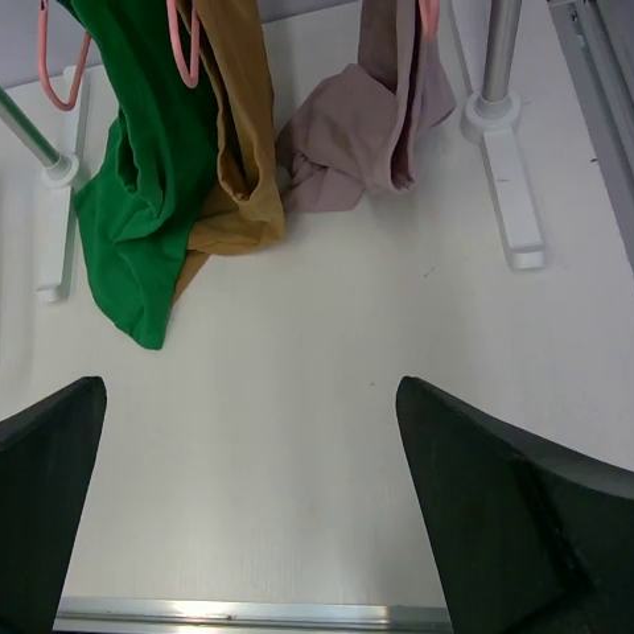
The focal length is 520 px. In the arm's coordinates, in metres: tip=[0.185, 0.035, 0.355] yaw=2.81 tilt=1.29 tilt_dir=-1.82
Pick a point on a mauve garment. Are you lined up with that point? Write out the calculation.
Mauve garment: pixel (345, 145)
Spot straight below the gripper: (360, 496)
Offset right in the picture ≈ 0.019 m (as if seen from straight overhead; perspective puts the point's pixel left of the landing spot)
Offset up in the picture ≈ 0.322 m
Picture right, in the arm's axes = (cos(yaw), sin(yaw)) = (cos(2.81), sin(2.81)) = (-0.946, 0.326)
Picture up, in the arm's axes = (-sin(yaw), cos(yaw)) = (-0.326, -0.946)
Move = offset right × picture right + offset up × picture up = 0.019 × (-0.946, 0.326) + 0.322 × (-0.326, -0.946) = (-0.123, -0.298) m
New position = tip + move = (0.185, 0.035) + (-0.123, -0.298) = (0.062, -0.263) m
Distance to move = √((-0.123)² + (-0.298)²) = 0.322 m
Lined up (within 0.02 m)? 0.322 ≥ 0.02, so no
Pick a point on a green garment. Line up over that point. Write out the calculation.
Green garment: pixel (141, 270)
Spot straight below the gripper: (360, 496)
Offset right in the picture ≈ -0.209 m
Offset up in the picture ≈ 0.235 m
Picture right, in the arm's axes = (cos(yaw), sin(yaw)) = (cos(2.81), sin(2.81)) = (-0.946, 0.326)
Picture up, in the arm's axes = (-sin(yaw), cos(yaw)) = (-0.326, -0.946)
Move = offset right × picture right + offset up × picture up = -0.209 × (-0.946, 0.326) + 0.235 × (-0.326, -0.946) = (0.121, -0.290) m
New position = tip + move = (0.185, 0.035) + (0.121, -0.290) = (0.306, -0.255) m
Distance to move = √(0.121² + (-0.290)²) = 0.314 m
Lined up to begin with (within 0.02 m)? 0.314 ≥ 0.02, so no
